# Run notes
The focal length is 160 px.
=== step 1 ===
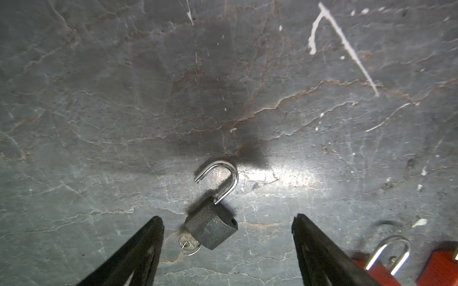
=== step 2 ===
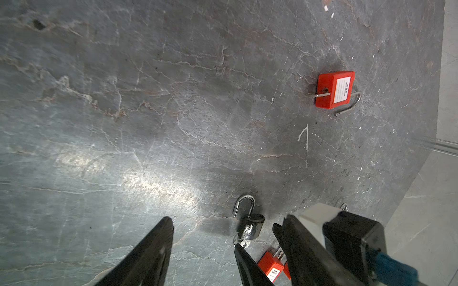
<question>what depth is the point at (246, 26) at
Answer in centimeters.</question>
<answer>14.3 centimetres.</answer>
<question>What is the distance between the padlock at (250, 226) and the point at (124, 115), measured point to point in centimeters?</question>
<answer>19.0 centimetres.</answer>
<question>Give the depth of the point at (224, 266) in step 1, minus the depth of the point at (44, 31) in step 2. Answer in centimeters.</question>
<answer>6.1 centimetres.</answer>
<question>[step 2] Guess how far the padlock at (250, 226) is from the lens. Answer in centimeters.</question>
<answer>21.2 centimetres.</answer>
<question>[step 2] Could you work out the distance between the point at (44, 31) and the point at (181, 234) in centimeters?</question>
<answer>18.4 centimetres.</answer>
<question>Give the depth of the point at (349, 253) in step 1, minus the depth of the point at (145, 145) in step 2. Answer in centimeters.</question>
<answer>2.1 centimetres.</answer>
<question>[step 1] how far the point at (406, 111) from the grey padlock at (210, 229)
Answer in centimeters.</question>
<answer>16.3 centimetres.</answer>
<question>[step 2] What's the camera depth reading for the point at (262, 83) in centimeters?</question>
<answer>16.8 centimetres.</answer>
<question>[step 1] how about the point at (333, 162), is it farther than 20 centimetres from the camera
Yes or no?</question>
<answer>No.</answer>
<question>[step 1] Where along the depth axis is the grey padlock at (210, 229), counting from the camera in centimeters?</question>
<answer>12.3 centimetres.</answer>
